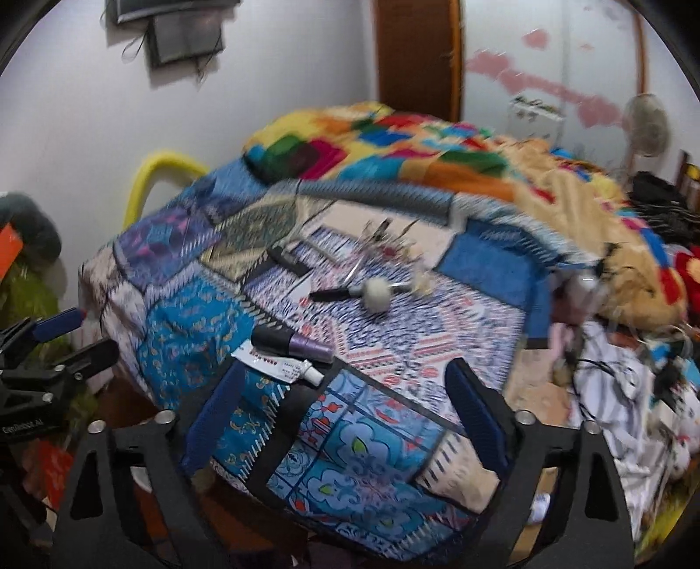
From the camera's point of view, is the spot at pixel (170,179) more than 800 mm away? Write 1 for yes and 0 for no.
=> 1
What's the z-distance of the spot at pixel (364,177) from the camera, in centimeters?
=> 54.3 cm
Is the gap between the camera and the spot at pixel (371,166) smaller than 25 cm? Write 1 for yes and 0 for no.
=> 0
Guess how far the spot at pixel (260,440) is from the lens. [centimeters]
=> 26.2 cm
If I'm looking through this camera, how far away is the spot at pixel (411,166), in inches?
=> 18.9 in
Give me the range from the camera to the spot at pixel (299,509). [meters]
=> 0.225 m
